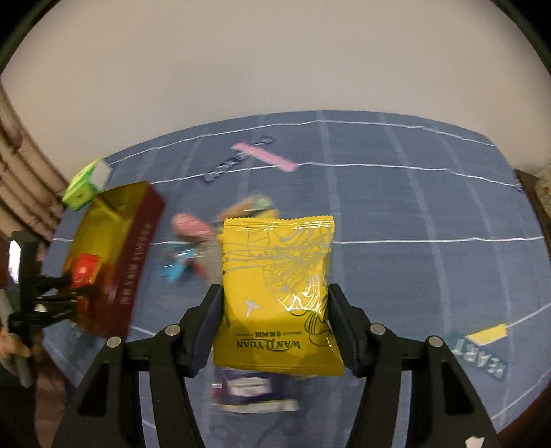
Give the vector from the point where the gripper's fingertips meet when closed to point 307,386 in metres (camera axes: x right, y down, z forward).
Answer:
(0.030, 0.108, 0.032)

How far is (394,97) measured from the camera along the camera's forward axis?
1.018 feet

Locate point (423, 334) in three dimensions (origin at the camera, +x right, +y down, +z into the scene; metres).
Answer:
(0.153, 0.103, 0.160)

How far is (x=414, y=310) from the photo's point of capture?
0.577 ft

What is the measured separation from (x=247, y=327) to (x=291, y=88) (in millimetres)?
413

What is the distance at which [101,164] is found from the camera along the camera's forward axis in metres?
0.392

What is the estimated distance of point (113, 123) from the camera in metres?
0.403

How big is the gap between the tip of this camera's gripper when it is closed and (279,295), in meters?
0.027

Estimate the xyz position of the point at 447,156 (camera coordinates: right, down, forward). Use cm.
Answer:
(30.7, -13.8, 26.5)

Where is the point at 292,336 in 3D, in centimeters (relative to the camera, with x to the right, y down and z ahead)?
(0.9, 5.1, 9.7)

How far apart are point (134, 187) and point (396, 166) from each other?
16.36 inches

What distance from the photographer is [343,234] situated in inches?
9.23

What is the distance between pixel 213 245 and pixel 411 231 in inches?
9.21

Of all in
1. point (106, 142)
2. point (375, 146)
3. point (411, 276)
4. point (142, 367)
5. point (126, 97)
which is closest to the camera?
point (142, 367)

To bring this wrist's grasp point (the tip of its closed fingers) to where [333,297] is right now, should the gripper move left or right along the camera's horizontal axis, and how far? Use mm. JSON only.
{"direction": "right", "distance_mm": 28}

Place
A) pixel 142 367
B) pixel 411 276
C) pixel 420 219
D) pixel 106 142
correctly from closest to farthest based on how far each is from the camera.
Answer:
pixel 142 367 → pixel 411 276 → pixel 420 219 → pixel 106 142

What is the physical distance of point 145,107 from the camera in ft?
1.231

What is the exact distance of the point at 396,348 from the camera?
61mm

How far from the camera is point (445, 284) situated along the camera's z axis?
7.02 inches

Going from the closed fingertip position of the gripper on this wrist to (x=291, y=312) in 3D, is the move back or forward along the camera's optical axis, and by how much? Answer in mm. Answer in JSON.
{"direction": "back", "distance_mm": 29}

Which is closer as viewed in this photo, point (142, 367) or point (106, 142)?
point (142, 367)

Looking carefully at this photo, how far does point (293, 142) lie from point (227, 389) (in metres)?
0.347

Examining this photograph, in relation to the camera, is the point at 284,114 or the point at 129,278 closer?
the point at 129,278

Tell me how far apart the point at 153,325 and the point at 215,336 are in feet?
0.586

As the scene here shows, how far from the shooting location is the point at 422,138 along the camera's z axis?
29.3cm

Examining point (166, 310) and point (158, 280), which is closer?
point (166, 310)

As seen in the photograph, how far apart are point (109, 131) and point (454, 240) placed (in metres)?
0.808
